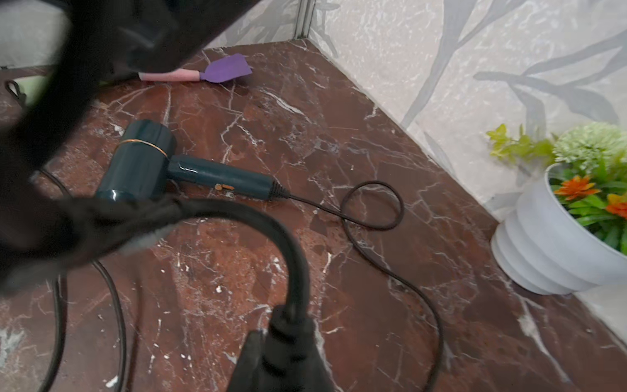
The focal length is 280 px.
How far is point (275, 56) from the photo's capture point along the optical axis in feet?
2.028

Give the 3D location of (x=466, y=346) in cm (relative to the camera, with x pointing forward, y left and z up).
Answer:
(33.7, -16.3, -15.2)

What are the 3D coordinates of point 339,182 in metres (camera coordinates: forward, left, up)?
(0.435, -0.036, 0.020)

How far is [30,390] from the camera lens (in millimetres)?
208

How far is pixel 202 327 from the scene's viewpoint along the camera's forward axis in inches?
10.69

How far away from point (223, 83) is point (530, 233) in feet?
1.673

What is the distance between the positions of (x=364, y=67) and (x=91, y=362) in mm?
652

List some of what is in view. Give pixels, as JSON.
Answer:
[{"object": "cord", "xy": [358, 247]}]

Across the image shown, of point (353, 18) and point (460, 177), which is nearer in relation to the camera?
point (460, 177)

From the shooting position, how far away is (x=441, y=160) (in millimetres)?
530

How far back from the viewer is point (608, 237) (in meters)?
0.315

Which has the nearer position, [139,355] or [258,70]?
[139,355]

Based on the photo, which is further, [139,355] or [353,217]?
[353,217]

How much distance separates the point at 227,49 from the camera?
0.587 m

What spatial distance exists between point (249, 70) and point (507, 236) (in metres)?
0.474

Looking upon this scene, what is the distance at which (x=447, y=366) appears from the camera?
0.319m

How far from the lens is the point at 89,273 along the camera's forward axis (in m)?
0.267

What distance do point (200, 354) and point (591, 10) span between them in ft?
1.811
